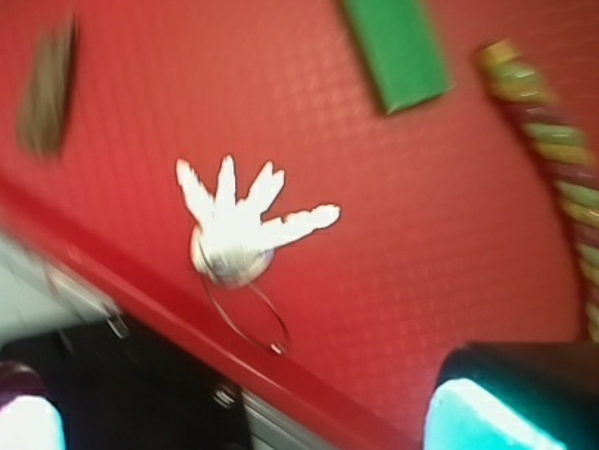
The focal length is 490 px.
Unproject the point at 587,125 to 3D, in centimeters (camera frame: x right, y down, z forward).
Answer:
(12.7, -4.4, 22.5)

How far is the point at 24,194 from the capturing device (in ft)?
0.709

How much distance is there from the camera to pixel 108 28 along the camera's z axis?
21.4cm

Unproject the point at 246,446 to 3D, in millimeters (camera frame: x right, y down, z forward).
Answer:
(-23, 101, 221)

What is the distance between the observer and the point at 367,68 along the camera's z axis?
0.702 ft

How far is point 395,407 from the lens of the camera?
23.6 centimetres

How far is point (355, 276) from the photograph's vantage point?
0.228 m

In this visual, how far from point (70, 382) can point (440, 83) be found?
0.683 feet

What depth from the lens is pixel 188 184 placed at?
221 mm

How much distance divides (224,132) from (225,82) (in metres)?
0.023

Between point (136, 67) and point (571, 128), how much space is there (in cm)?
18.8

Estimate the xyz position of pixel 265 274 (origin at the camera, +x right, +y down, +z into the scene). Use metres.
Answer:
(-0.015, 0.023, 0.227)

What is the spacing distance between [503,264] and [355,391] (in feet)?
0.290

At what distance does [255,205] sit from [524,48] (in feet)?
0.448

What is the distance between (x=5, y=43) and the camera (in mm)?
212

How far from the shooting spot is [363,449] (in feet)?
0.728

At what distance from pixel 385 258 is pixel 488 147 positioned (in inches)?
2.61

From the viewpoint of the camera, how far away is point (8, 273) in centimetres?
24.4
